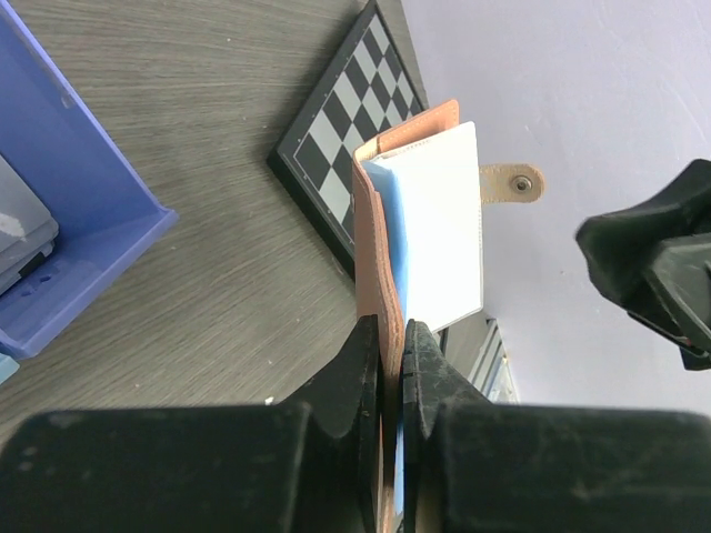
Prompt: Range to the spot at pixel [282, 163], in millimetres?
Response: In this image, the depth of the spot at pixel [282, 163] is roughly 356 mm.

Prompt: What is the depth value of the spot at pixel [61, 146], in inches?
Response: The camera sees the spot at pixel [61, 146] at a depth of 7.3 in.

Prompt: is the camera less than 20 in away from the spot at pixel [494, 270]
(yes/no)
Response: No

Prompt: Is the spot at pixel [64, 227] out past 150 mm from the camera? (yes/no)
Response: Yes

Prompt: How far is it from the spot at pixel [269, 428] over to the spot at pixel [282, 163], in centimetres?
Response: The spot at pixel [282, 163] lies at a distance from the spot at pixel [269, 428] of about 33.4 cm.

